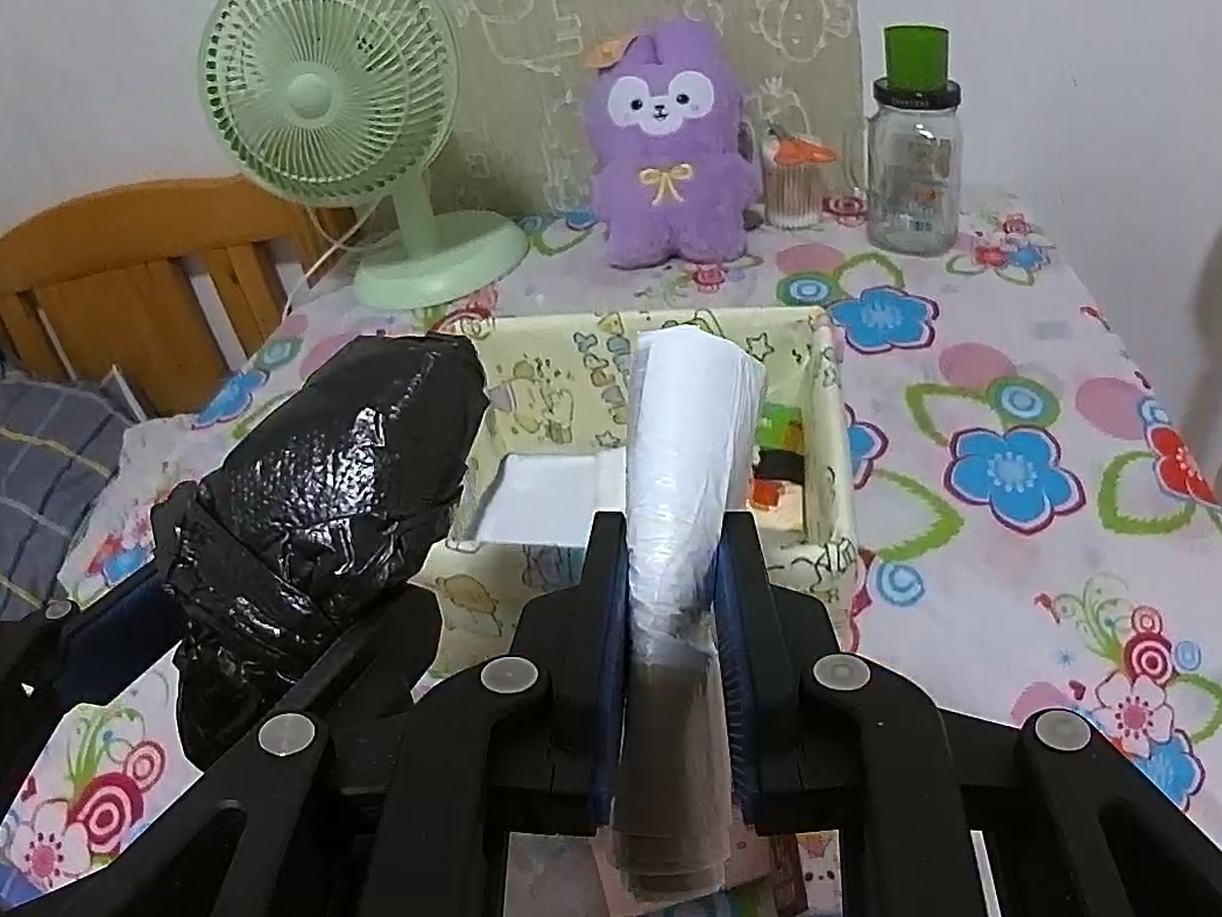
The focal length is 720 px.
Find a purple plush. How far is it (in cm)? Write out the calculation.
Position in the image: (671, 189)
Opposite edges: (593, 151), (737, 137)
Size in the image = √((737 − 593)² + (151 − 137)²) = 145 px
True size ≈ 12.4 cm
Depth = focal length × true size ÷ size in the image = 720 × 12.4 ÷ 145 = 61.6 cm
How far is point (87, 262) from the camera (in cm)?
78.1
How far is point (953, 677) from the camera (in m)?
0.267
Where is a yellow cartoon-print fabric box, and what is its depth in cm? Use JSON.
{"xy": [555, 368], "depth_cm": 36.4}
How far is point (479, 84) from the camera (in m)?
0.667
